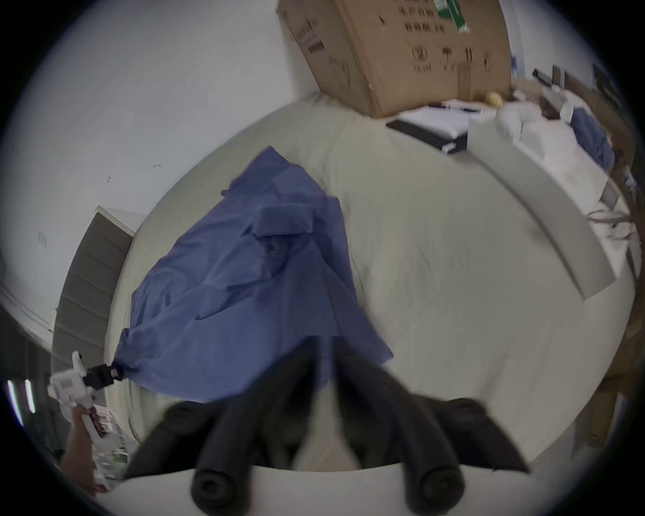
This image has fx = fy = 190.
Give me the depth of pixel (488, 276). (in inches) 5.3 in.
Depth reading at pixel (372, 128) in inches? 12.5 in.
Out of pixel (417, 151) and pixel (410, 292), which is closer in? Pixel (410, 292).
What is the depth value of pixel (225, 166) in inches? 20.0 in.
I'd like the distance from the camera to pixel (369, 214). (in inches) 8.6 in.
